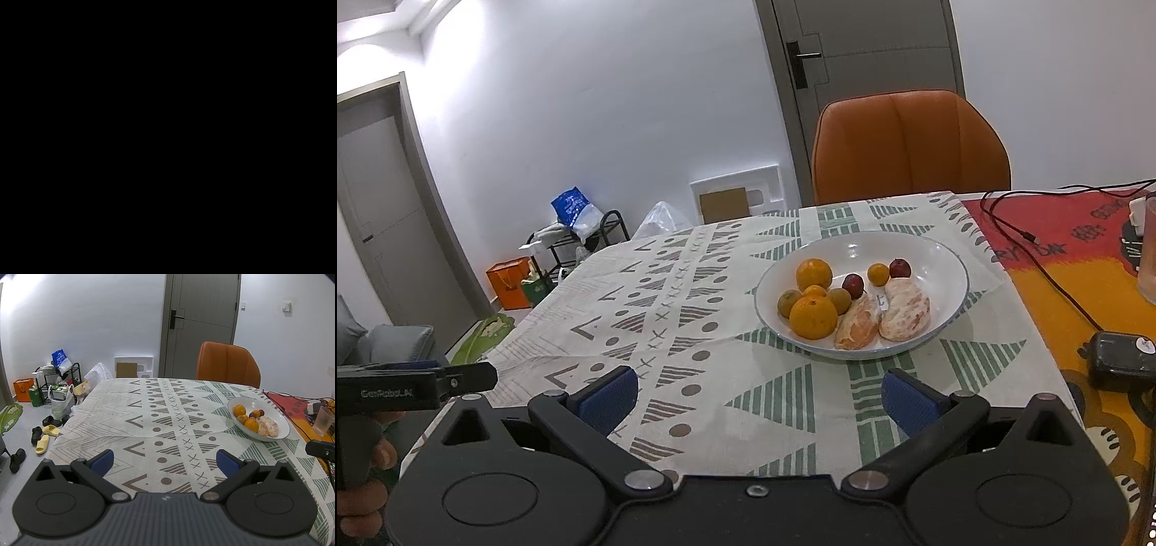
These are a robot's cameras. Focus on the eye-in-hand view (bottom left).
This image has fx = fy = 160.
From where the picture was taken, the white bowl at (280, 420) is about 0.39 m away.
The surface at (174, 306) lies at roughly 1.42 m from the camera.
The range from the camera to the orange chair at (227, 366) is 0.90 m.
The surface at (98, 362) appears at a camera distance of 1.69 m.
Along the optical axis, the surface at (220, 368) is offset behind the surface at (67, 442) by 0.59 m.
The actual distance between the orange chair at (227, 366) and the white bowl at (280, 420) is close to 0.61 m.
